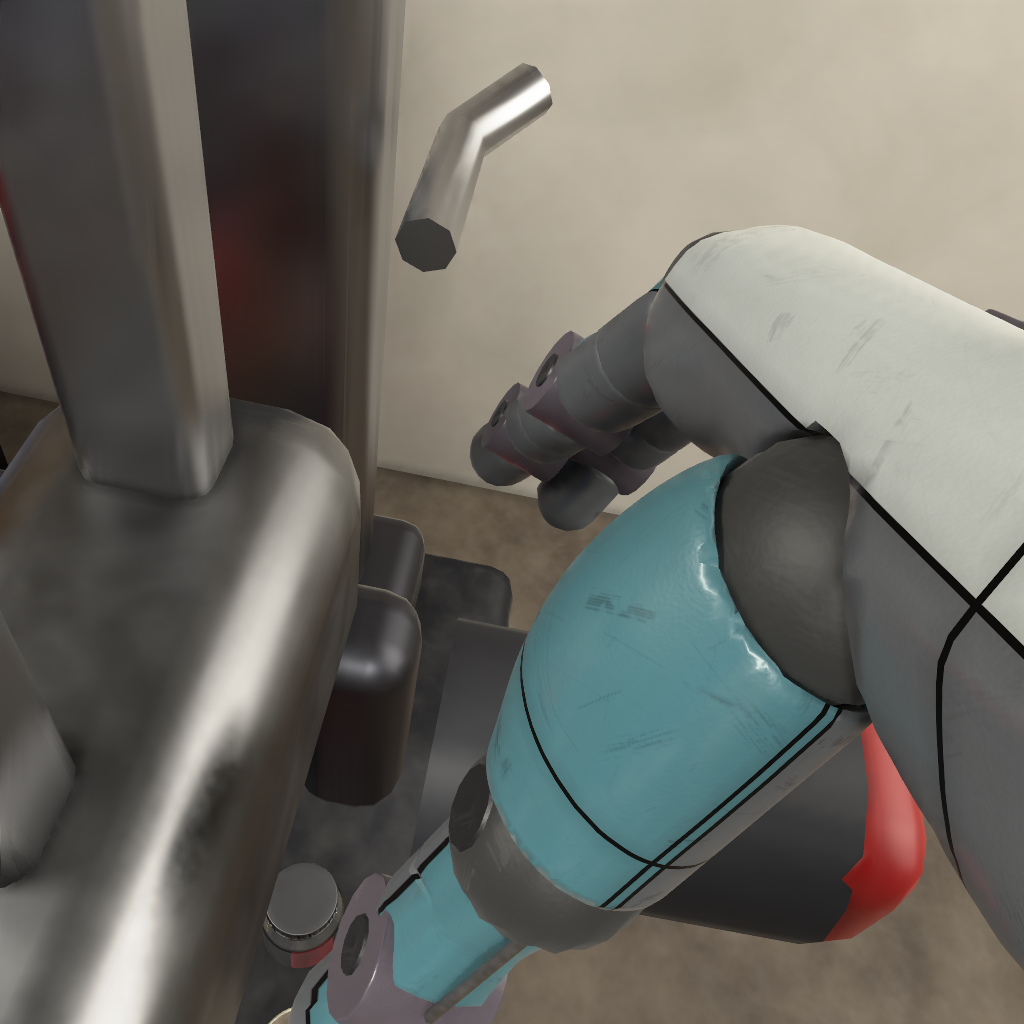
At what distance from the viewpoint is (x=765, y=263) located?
0.127m

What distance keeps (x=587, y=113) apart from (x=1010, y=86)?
0.741m

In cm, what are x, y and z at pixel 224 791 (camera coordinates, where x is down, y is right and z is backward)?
(10.5, -10.8, -34.2)

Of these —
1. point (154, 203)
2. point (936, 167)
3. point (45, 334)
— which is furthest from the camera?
point (936, 167)

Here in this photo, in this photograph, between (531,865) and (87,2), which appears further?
(87,2)

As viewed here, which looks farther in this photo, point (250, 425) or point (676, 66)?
point (676, 66)

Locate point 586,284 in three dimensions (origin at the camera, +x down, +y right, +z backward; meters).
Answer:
(-0.501, 0.164, -2.005)

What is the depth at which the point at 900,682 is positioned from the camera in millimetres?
81

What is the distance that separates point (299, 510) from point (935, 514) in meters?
0.368

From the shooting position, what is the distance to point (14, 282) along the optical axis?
2.205 metres

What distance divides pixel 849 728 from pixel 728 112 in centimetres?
180.1

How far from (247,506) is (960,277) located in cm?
186.6

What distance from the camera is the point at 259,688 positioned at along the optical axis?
0.371 metres

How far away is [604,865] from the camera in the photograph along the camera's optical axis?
0.366 feet

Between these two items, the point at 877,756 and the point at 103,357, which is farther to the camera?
the point at 103,357

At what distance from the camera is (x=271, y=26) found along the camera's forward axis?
48.1 cm

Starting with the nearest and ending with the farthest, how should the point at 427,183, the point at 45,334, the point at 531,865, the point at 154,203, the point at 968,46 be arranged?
the point at 531,865, the point at 154,203, the point at 45,334, the point at 427,183, the point at 968,46

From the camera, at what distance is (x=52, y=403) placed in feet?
8.189

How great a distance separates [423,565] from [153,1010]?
2.569 ft

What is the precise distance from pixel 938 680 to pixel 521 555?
233.5 centimetres

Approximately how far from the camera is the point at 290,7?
1.550 feet

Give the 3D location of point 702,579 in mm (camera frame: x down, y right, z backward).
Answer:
(7, 20, -97)

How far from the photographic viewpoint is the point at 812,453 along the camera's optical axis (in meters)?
0.098
